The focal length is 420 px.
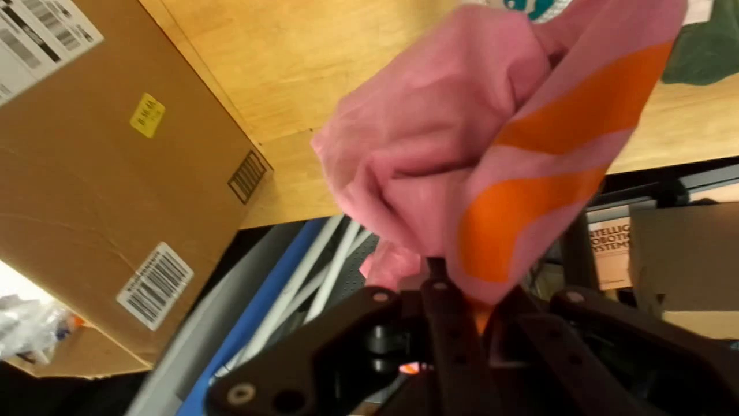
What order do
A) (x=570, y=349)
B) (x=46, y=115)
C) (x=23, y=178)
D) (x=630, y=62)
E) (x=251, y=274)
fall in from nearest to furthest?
(x=570, y=349), (x=630, y=62), (x=23, y=178), (x=46, y=115), (x=251, y=274)

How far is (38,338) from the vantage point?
0.473 meters

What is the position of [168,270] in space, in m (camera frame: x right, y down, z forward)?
(-0.212, 0.062, 0.444)

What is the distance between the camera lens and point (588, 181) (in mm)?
129

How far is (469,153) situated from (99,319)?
0.370 m

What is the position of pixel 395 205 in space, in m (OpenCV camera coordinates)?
(0.009, -0.002, 0.161)

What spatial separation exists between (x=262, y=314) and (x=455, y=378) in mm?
1324

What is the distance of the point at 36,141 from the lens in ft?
1.183

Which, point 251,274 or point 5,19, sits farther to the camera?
point 251,274

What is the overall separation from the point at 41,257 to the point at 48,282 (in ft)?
0.070

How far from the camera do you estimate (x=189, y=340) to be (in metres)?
1.228

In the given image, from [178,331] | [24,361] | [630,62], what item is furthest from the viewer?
[178,331]

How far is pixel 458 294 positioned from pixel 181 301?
402 mm

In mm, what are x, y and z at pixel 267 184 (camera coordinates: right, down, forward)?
(-160, -41, 648)

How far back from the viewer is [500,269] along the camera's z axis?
12.8cm

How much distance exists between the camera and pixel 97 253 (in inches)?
15.09

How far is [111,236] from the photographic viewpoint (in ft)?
1.307

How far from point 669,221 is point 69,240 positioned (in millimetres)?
1017

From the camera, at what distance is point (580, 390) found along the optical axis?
78mm

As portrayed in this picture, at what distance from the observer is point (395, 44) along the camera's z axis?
45.4 centimetres

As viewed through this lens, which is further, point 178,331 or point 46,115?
point 178,331

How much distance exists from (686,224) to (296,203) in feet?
2.568
